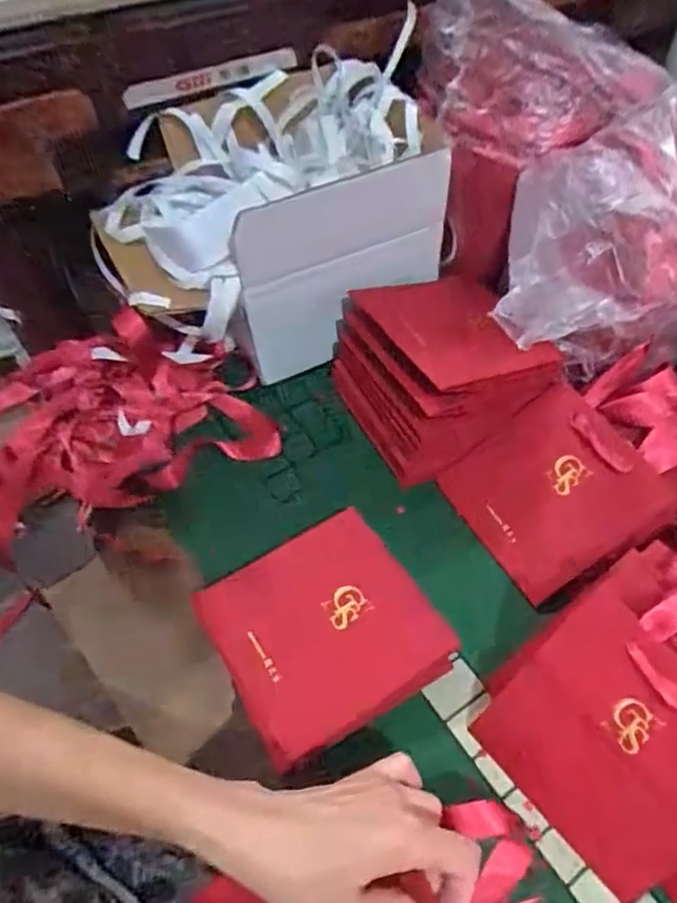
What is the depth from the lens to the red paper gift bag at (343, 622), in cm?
46.0
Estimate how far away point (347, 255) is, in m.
0.53
